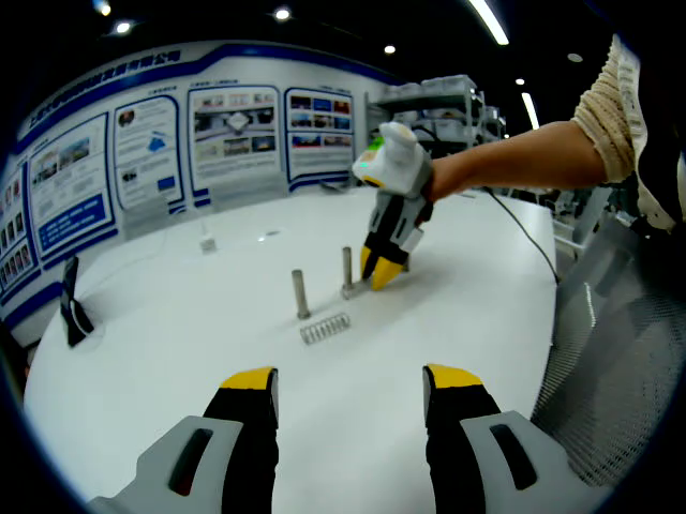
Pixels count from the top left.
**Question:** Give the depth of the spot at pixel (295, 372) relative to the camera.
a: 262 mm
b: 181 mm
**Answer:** b

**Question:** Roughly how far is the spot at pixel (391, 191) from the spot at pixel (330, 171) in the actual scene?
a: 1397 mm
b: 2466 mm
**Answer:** b

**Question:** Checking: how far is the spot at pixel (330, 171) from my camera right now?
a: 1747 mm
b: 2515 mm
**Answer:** b

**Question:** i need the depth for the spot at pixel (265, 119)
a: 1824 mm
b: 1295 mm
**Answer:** a

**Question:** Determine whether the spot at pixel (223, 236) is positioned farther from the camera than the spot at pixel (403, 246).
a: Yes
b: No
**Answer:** a

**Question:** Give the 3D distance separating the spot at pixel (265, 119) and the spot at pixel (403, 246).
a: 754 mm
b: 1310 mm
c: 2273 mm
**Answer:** c

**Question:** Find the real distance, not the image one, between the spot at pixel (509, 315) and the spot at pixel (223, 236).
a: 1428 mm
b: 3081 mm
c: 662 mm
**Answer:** c

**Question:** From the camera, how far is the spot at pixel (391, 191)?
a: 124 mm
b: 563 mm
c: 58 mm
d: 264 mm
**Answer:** d

